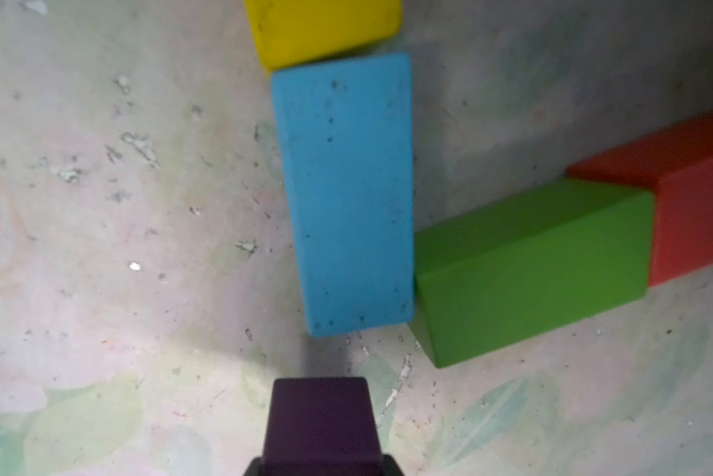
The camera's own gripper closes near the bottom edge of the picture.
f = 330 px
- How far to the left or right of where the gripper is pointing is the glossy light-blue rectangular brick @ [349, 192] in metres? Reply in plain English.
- Around 0.008m to the right.
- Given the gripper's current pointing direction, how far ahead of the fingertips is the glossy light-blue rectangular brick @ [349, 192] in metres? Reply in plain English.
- About 0.011m, forward only.
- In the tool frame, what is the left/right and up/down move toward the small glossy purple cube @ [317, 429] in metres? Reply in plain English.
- You'd go 0.001m to the right and 0.014m up.
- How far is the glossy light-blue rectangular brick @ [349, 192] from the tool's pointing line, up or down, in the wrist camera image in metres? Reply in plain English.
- 0.070m up in the wrist view.
